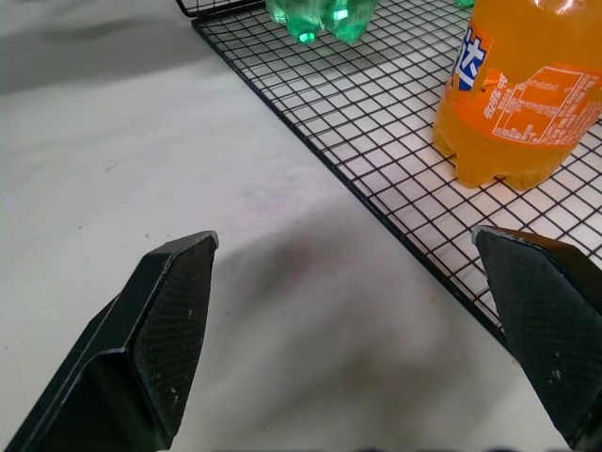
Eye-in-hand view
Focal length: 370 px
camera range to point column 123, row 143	189 mm
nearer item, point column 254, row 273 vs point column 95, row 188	Point column 254, row 273
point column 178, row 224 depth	158 mm
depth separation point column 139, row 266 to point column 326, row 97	149 mm
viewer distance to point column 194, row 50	247 mm
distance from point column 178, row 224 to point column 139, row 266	87 mm
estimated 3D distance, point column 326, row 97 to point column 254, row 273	127 mm
